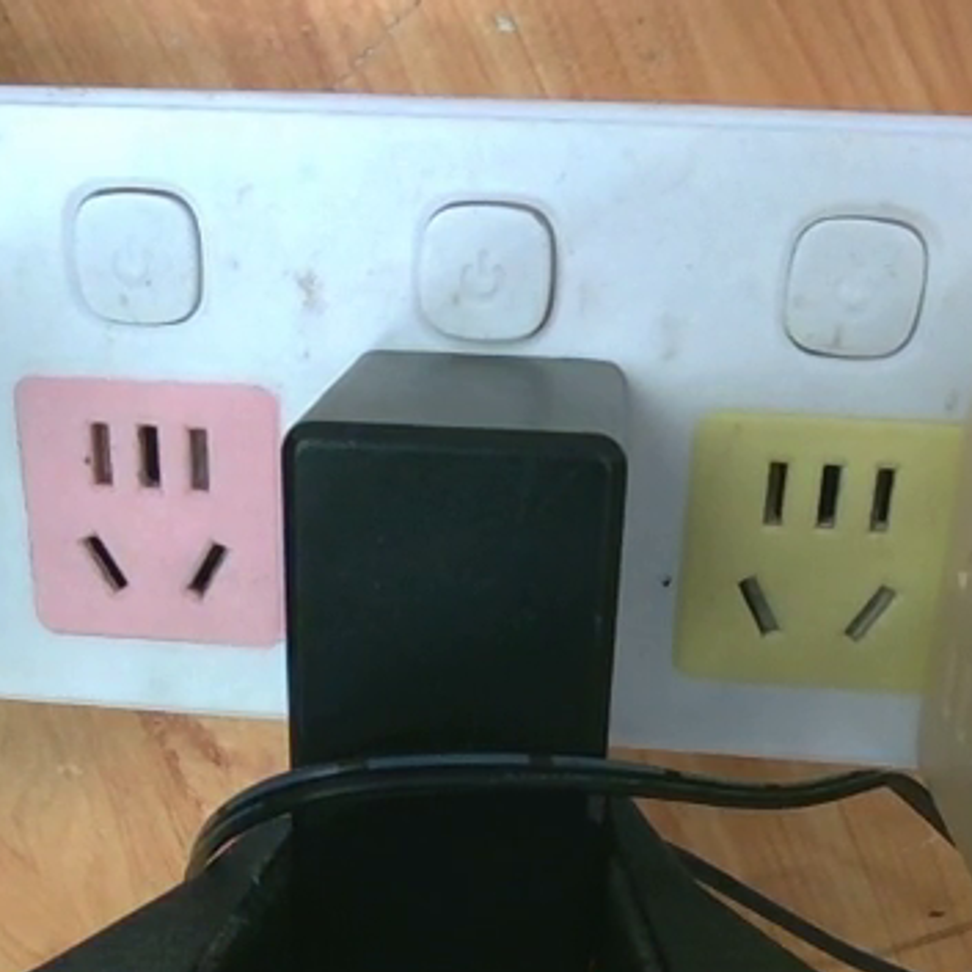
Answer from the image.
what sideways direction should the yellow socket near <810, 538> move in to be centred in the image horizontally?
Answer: left
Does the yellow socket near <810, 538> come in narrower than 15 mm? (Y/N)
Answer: N
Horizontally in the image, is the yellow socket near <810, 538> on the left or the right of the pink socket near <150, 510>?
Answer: right
